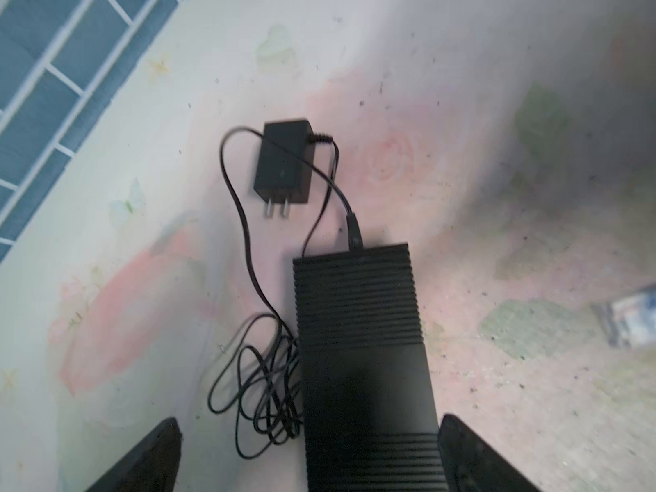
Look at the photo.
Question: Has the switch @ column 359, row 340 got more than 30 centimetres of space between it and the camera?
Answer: no

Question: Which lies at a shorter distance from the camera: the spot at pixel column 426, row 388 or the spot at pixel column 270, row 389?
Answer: the spot at pixel column 426, row 388

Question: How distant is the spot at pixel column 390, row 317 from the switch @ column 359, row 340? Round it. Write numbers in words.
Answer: two centimetres

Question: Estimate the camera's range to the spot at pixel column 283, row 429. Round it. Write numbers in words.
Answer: seventeen centimetres

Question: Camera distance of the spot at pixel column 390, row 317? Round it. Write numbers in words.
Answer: fifteen centimetres

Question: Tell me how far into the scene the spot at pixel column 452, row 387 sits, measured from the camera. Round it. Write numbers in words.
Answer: fifteen centimetres

